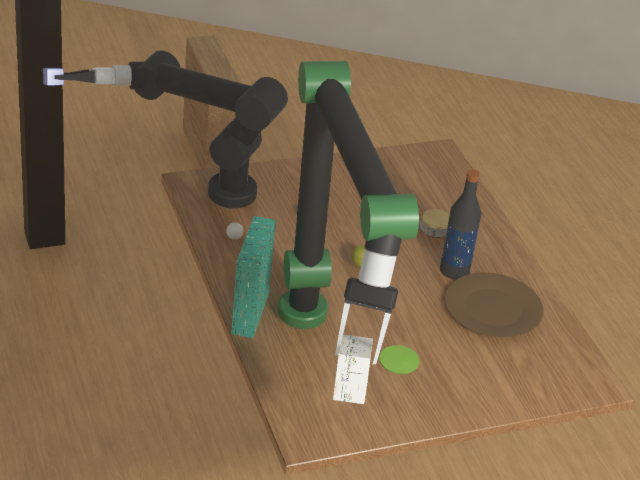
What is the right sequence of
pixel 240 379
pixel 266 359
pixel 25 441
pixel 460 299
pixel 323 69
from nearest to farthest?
1. pixel 323 69
2. pixel 266 359
3. pixel 460 299
4. pixel 25 441
5. pixel 240 379

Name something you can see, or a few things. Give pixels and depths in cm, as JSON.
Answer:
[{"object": "bottle", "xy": [462, 231], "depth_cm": 354.3}, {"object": "can", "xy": [434, 223], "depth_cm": 375.3}]

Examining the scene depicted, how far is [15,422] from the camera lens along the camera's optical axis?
14.416 feet

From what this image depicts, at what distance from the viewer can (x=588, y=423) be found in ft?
15.16

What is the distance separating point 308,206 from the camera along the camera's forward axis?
326.1 cm

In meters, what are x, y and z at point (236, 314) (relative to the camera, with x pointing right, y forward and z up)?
(-0.193, 3.361, -0.172)

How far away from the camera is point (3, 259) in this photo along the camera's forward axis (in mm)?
4986

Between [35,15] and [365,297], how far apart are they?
6.676ft

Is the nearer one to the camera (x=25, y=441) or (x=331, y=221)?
(x=331, y=221)

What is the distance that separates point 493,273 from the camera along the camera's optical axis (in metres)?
3.65

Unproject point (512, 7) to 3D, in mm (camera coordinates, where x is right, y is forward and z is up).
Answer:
(796, 6024, 961)

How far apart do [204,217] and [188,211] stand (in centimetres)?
4.7

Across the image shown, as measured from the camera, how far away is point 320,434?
317.2 cm

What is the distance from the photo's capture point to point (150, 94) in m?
3.93

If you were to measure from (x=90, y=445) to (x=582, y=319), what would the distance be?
1758 mm

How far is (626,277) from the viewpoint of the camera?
5.23 metres

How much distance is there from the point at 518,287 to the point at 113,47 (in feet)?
9.88

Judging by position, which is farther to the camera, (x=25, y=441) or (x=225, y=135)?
(x=25, y=441)
